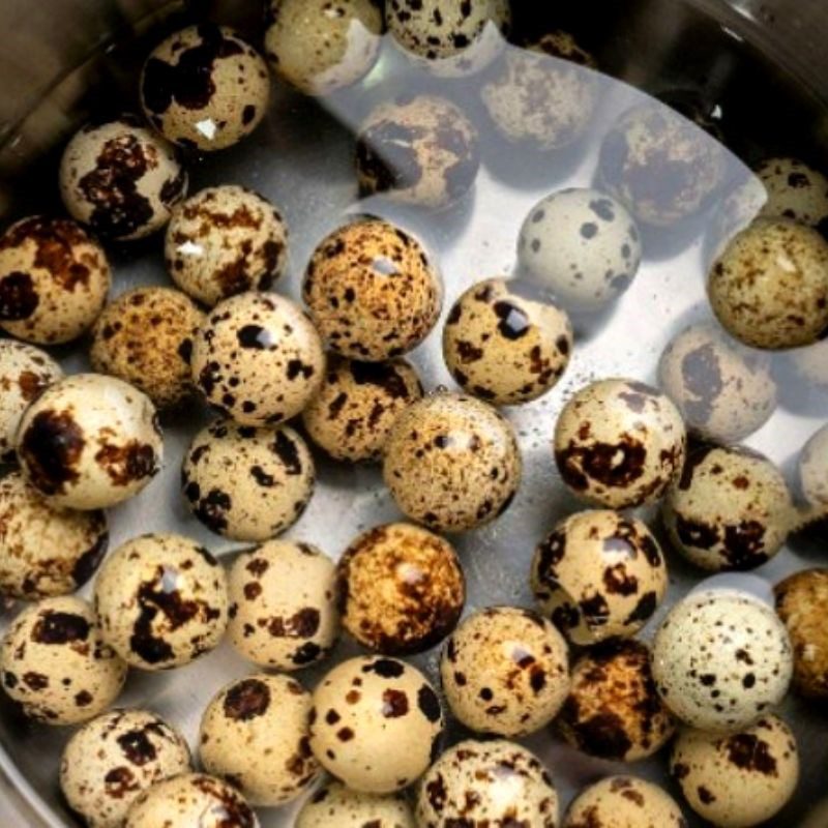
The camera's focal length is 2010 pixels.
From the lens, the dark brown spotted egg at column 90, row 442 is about 0.375 meters away.
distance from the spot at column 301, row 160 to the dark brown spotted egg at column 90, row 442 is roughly 0.094 meters
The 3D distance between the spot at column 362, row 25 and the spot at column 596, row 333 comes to 0.082 meters.
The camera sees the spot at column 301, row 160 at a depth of 0.437 meters.
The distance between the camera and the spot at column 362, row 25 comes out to 0.414 meters.
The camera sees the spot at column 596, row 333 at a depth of 0.431 meters.
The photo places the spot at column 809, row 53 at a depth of 0.422 meters.
